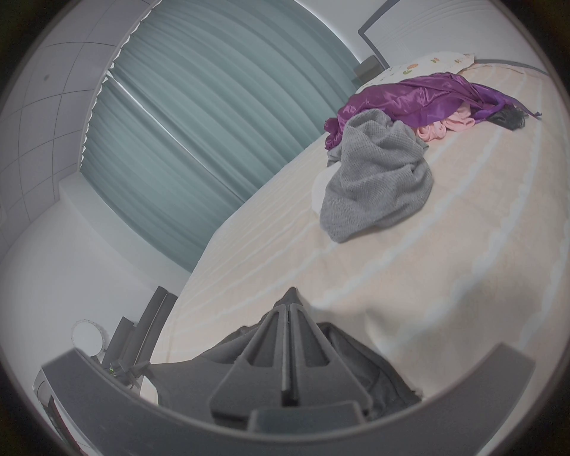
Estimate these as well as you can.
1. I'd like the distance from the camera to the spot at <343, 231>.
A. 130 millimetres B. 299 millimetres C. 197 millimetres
C. 197 millimetres
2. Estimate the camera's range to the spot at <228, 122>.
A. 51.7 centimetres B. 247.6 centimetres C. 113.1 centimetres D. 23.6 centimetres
C. 113.1 centimetres
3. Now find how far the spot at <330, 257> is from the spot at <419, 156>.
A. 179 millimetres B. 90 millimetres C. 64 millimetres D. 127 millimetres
A. 179 millimetres
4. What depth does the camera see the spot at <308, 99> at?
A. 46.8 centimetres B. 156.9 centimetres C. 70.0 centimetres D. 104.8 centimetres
D. 104.8 centimetres
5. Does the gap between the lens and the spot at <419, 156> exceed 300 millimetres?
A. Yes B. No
B. No
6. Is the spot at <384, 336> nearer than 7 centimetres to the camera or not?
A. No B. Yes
A. No
